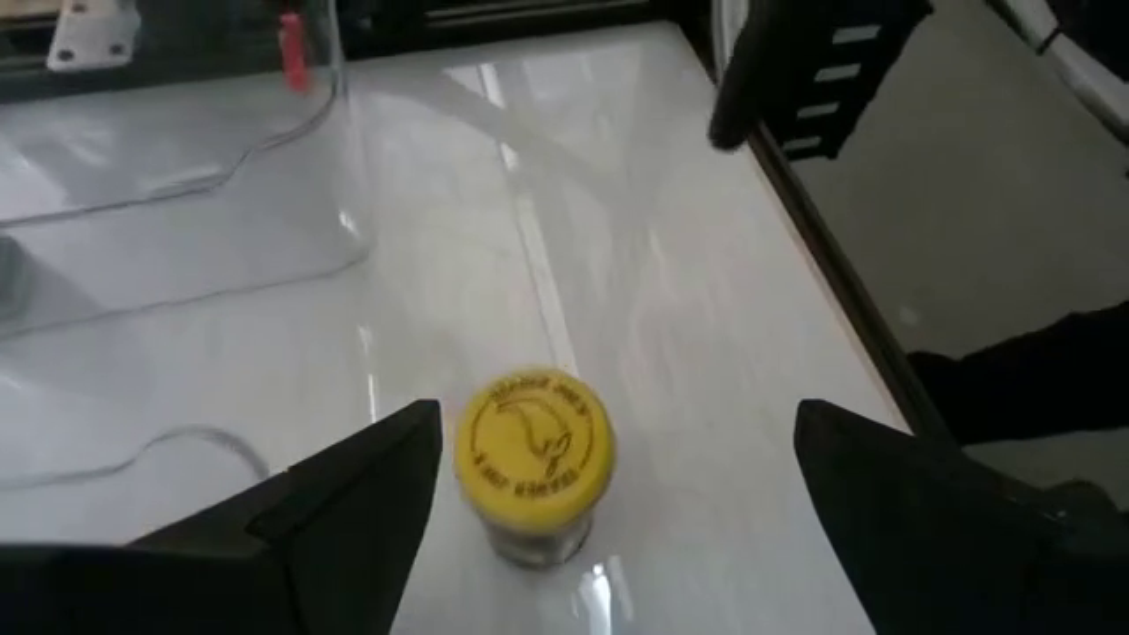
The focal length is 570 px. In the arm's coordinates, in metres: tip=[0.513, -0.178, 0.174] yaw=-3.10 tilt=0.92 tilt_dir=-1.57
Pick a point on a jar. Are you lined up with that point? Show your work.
Jar: pixel (535, 448)
Where the gripper would land, going straight down: (593, 511)
Error right in the picture: about -0.016 m
Error up in the picture: about 0.016 m
Picture right, in the arm's axes = (cos(yaw), sin(yaw)) = (cos(-3.10), sin(-3.10)) = (-0.999, -0.042)
Picture up, in the arm's axes = (-sin(yaw), cos(yaw)) = (0.042, -0.999)
Move = error right * picture right + error up * picture up = -0.016 * (-0.999, -0.042) + 0.016 * (0.042, -0.999) = (0.017, -0.015) m
Target = tip + move = (0.513, -0.178) + (0.017, -0.015) = (0.530, -0.193) m
Distance to move = sqrt(0.017^2 + (-0.015)^2) = 0.023 m
Lined up (within 0.02 m)? 0.023 >= 0.02, so no
